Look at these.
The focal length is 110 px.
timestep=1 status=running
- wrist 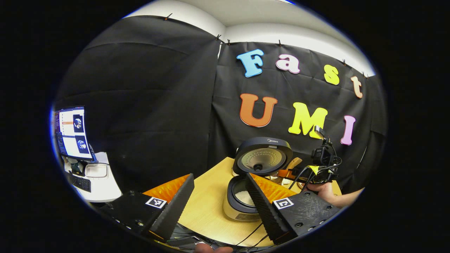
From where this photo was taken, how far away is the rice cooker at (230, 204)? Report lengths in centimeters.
28.3 centimetres.

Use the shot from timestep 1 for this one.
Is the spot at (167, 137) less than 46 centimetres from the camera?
No.

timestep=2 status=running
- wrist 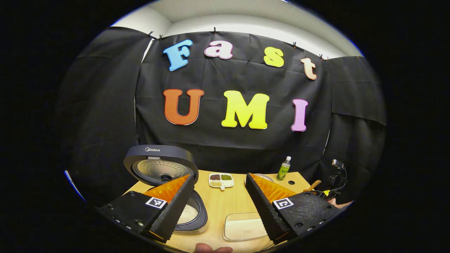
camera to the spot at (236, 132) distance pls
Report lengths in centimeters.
79.0 centimetres.

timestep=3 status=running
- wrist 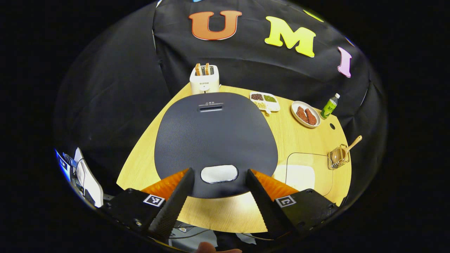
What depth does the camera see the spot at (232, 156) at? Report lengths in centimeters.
15.8 centimetres.

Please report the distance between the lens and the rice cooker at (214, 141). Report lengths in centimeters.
17.1 centimetres.

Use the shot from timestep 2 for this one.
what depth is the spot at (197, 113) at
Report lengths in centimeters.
77.3 centimetres.

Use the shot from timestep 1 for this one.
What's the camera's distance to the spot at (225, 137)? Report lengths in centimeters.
102.2 centimetres.

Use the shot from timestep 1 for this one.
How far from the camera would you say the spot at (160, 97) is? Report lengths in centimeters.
61.9 centimetres.

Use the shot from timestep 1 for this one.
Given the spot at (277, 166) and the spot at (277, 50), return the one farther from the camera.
The spot at (277, 50).

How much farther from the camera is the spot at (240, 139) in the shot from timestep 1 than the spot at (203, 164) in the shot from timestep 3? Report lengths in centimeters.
81.3 centimetres.

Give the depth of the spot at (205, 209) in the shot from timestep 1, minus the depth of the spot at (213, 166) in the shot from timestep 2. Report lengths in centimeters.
-47.2 centimetres.

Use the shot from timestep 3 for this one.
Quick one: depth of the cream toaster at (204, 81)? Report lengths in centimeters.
36.9 centimetres.

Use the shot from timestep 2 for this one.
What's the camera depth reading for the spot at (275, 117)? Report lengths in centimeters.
76.2 centimetres.

